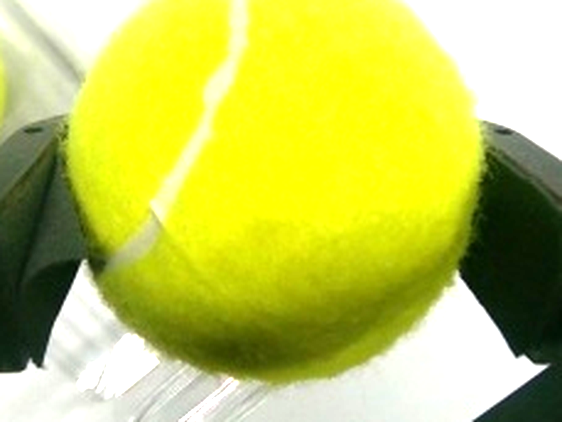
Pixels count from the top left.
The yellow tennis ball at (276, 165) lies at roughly 2.8 inches from the camera.
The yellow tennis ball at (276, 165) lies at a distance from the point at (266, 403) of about 7.3 inches.
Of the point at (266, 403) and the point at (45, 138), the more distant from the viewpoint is the point at (266, 403).
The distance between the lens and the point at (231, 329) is 3.0 inches.
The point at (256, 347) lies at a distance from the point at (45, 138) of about 2.1 inches.
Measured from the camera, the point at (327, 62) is 2.9 inches away.
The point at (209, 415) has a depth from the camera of 9.1 inches.
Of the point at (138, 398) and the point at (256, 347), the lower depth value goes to the point at (256, 347).
